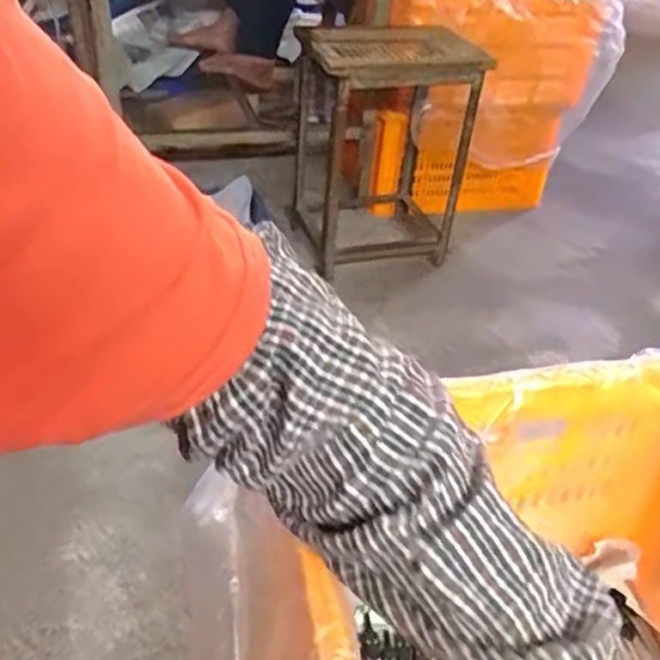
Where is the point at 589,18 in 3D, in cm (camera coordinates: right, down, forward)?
(58.3, -70.1, 152.2)

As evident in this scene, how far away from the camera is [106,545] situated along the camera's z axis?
0.943m

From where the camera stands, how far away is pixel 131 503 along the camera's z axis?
0.989 metres

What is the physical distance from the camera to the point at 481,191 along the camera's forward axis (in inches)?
68.63

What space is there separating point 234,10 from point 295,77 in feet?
0.964

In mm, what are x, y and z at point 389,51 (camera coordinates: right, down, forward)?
(120, -558, 1357)

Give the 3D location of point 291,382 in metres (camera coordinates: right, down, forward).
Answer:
(-0.016, 0.022, 0.278)

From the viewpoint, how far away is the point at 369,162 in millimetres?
1681

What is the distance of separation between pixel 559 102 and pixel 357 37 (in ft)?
1.753

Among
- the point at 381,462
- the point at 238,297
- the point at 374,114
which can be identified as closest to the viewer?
the point at 238,297

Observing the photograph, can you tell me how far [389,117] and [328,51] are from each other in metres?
0.413

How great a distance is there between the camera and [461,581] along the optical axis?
0.982ft

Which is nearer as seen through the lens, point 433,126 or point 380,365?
point 380,365

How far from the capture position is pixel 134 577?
0.913m

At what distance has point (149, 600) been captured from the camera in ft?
2.922

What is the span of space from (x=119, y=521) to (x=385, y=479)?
0.773 metres

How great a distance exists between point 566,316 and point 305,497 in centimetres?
126.4

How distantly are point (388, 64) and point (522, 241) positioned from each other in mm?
653

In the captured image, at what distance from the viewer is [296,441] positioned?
0.936 ft

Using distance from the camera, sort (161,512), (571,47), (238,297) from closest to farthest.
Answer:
1. (238,297)
2. (161,512)
3. (571,47)

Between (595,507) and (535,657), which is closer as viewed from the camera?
(535,657)

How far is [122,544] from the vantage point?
94.4 cm
